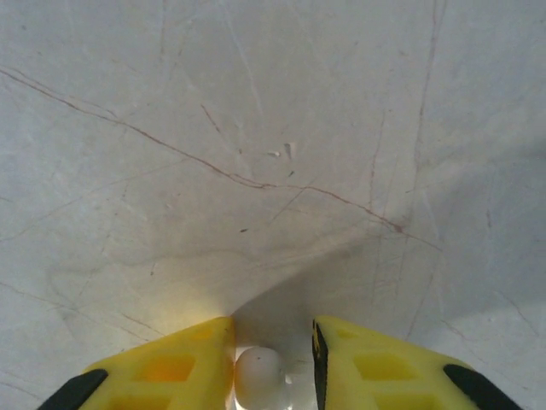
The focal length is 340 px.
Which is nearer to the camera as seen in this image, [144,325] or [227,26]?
[227,26]

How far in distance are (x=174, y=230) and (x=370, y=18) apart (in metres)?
0.062

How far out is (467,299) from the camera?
0.094 meters

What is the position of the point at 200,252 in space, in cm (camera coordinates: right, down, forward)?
(-1.7, 1.1, 8.3)

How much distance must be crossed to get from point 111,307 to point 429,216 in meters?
0.085

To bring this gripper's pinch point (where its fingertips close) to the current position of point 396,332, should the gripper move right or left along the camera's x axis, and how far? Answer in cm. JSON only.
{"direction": "right", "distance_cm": 3.6}

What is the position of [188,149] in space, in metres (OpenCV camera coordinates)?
(-0.018, -0.012, 0.073)

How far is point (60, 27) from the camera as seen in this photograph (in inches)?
2.46

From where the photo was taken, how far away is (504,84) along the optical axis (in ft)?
0.234

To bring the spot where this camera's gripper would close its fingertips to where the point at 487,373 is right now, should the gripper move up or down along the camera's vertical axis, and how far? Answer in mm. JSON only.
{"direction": "down", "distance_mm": 19}

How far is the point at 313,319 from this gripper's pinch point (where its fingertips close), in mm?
11

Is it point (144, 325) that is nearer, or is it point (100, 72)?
point (100, 72)

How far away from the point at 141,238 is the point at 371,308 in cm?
6.4

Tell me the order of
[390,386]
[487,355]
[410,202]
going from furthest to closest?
1. [487,355]
2. [410,202]
3. [390,386]

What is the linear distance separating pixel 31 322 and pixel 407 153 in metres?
0.104

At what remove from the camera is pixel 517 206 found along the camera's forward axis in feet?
0.273

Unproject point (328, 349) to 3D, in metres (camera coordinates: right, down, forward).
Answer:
(0.013, 0.031, 0.072)

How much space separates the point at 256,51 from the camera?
66mm

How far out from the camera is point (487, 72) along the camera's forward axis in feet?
0.230

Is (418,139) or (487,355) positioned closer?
(418,139)

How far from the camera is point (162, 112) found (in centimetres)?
6.9

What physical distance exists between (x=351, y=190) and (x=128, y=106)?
52mm

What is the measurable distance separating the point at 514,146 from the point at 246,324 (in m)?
0.080

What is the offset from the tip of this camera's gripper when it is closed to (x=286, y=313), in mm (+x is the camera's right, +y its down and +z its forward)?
(3, -6, -1)

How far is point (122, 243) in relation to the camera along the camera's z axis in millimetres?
81

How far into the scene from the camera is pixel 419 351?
69 mm

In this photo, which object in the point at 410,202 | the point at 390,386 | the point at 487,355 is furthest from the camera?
the point at 487,355
